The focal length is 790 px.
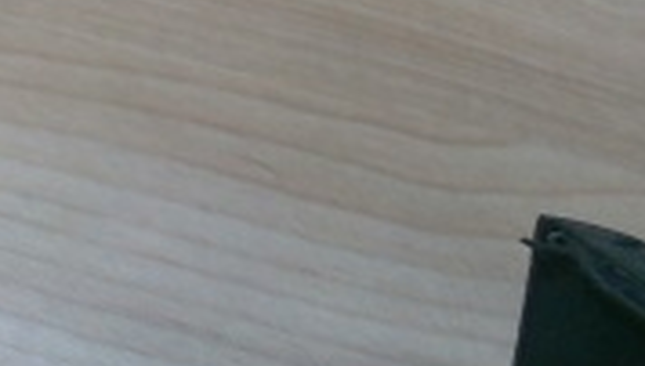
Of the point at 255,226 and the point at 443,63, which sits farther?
the point at 443,63

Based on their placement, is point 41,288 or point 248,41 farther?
point 248,41

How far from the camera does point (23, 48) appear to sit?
15.3cm

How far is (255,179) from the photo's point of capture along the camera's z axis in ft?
0.47

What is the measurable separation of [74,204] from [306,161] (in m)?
0.04

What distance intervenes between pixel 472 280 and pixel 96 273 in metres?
0.06

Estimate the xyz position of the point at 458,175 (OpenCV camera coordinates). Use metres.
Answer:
(0.023, -0.001, 0.148)

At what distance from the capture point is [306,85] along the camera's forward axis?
0.508 feet

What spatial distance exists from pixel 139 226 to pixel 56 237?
1.5 cm

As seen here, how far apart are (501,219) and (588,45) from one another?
0.04 metres

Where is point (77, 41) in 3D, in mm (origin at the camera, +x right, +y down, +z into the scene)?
(-50, -29, 155)

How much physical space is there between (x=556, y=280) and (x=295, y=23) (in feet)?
0.30

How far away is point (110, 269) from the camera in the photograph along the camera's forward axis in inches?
5.16

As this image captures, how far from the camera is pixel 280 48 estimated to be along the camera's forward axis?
6.27 inches

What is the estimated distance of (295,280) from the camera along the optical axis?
0.13 metres

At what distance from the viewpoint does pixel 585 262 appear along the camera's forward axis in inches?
3.26

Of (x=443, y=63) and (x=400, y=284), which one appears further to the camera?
(x=443, y=63)

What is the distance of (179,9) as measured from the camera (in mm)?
162

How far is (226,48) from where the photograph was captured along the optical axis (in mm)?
158

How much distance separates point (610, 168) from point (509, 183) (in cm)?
1.8

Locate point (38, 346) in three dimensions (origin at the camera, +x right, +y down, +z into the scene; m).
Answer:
(-0.046, 0.027, 0.123)
